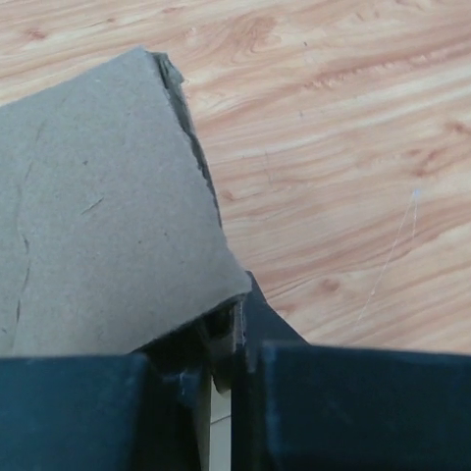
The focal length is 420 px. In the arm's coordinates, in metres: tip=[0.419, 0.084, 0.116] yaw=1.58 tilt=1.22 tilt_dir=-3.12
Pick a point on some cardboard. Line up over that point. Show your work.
Cardboard: at (19, 237)
Spot straight below the gripper: (204, 283)
Offset right in the image ≈ -0.038 m
Offset up in the image ≈ -0.001 m
Image right, in the arm's axes = (cos(yaw), sin(yaw)) = (cos(1.58), sin(1.58)) = (-0.009, 1.000)
Image up, in the arm's axes = (-sin(yaw), cos(yaw)) = (-1.000, -0.009)
Move = offset right · image right + offset up · image up = -0.038 · (-0.009, 1.000) + (-0.001) · (-1.000, -0.009) = (0.001, -0.038) m
Goal = tip + move = (0.419, 0.084) + (0.001, -0.038) = (0.420, 0.046) m
Length of the move = √(0.001² + (-0.038)²) = 0.038 m
Lined up before moving (within 0.02 m)? 0.038 ≥ 0.02, so no
